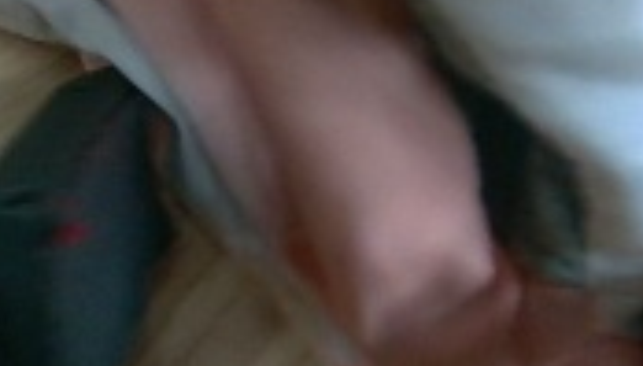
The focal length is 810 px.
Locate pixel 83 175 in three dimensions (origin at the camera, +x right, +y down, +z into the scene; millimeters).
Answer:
(-22, -1, 73)

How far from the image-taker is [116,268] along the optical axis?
80 millimetres

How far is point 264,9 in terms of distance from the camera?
7.1 centimetres

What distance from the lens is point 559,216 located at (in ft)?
0.253

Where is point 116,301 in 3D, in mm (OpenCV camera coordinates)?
(-20, 11, 80)

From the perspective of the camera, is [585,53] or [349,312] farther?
[349,312]

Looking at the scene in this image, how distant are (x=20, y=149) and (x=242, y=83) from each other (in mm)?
22

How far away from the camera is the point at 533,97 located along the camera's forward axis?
0.066m

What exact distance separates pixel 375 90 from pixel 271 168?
0.052ft

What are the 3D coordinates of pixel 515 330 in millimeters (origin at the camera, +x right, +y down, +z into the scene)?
(20, 15, 86)

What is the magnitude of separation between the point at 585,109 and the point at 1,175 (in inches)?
2.03

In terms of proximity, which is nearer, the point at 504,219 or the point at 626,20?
the point at 626,20

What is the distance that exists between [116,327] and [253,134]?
0.023 m

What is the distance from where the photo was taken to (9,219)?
6.8cm

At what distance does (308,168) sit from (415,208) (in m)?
0.011

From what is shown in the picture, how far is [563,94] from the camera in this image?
6.5cm

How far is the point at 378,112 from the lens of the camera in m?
0.074

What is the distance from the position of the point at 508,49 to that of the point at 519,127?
11mm

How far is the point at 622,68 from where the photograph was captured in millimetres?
63

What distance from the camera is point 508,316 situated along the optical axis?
0.085 metres
